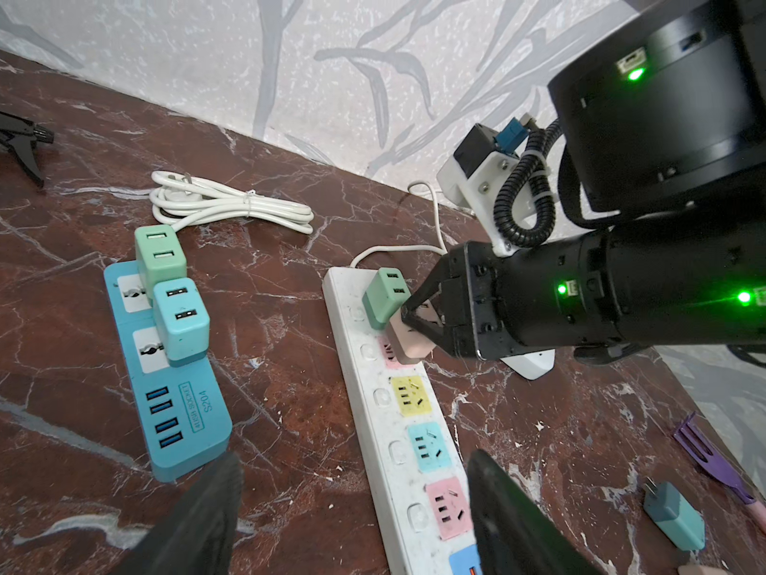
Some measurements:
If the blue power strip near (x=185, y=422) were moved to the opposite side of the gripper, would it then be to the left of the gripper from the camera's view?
no
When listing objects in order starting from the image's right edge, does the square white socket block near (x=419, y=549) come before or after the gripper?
before
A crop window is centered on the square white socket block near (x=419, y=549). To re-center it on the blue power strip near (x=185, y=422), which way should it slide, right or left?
left
